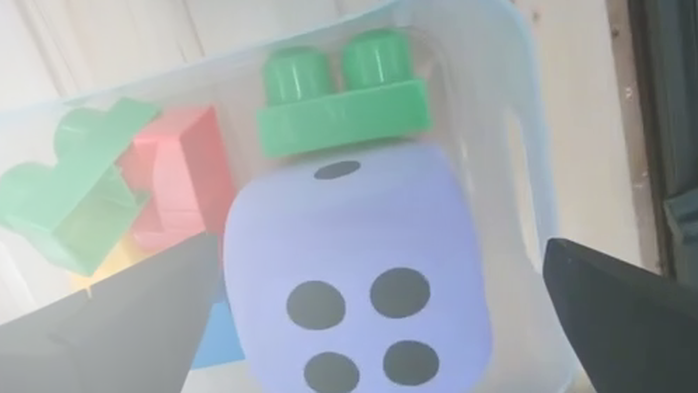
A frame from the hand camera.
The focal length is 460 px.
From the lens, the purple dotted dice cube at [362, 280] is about 12.5 cm away.
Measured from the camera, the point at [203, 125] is 17.7 cm away.
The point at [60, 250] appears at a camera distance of 15.0 cm.
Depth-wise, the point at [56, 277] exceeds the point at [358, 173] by 10.2 cm.
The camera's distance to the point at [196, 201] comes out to 16.3 cm.
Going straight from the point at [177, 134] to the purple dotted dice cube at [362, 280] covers 8.5 cm.
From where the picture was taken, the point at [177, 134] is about 15.9 cm away.
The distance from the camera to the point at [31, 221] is 14.5 cm.
